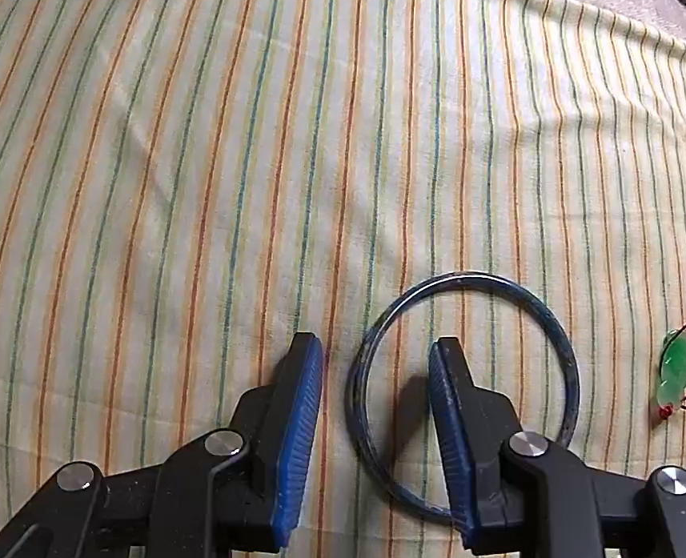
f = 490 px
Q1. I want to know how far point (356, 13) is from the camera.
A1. About 14.7 centimetres.

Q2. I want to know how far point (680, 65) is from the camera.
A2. About 18.3 centimetres.

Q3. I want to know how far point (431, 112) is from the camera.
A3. About 14.5 centimetres.

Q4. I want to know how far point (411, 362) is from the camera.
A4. About 12.9 centimetres.

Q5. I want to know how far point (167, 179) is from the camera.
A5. About 12.3 centimetres.

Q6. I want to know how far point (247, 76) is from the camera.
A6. About 13.4 centimetres.

